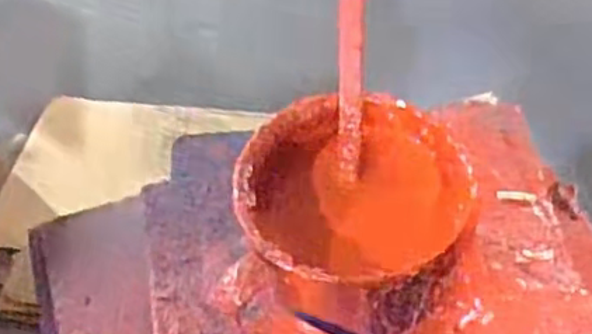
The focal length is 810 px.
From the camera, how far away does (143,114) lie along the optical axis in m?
1.14

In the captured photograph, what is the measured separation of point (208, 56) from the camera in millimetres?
1380

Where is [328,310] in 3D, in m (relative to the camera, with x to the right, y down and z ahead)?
(0.019, 0.081, 0.457)

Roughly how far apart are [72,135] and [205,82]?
1.048ft

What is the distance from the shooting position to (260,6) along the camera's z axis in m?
1.37

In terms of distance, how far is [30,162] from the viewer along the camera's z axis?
3.620 feet

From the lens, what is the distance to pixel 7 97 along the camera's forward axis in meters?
1.40

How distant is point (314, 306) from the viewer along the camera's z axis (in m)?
0.46

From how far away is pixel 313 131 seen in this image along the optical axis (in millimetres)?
513

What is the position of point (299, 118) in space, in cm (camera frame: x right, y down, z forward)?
(0.2, -3.0, 50.9)

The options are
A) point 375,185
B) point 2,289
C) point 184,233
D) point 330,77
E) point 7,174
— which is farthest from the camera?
point 330,77

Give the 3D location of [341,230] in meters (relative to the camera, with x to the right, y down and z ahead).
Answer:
(0.027, 0.038, 0.480)

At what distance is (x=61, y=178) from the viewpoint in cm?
110.3

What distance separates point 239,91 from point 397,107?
0.88 metres

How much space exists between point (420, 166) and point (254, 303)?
0.14m

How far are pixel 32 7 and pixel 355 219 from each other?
1.06 meters

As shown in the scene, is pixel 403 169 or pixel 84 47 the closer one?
pixel 403 169

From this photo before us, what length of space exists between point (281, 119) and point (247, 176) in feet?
0.16

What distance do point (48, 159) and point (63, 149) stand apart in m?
0.03

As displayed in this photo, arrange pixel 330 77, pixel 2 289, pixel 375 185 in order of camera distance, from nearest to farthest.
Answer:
pixel 375 185, pixel 2 289, pixel 330 77

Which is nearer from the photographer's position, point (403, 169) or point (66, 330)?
point (403, 169)

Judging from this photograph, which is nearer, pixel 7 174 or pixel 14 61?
pixel 7 174

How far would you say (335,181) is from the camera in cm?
50.5
